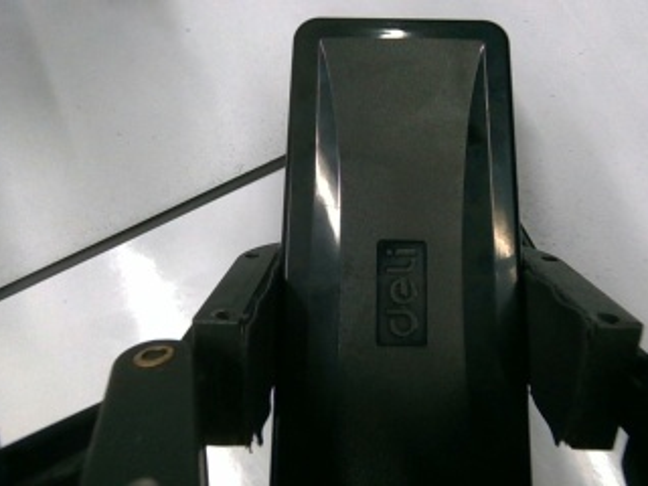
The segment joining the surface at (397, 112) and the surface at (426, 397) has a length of 5 centimeters.
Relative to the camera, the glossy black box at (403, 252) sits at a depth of 8 centimeters.
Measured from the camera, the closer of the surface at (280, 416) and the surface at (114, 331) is the surface at (280, 416).
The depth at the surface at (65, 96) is 14 centimeters.
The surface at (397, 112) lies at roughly 8 centimeters from the camera.
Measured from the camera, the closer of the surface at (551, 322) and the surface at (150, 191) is the surface at (551, 322).
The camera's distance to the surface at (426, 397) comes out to 7 centimeters.
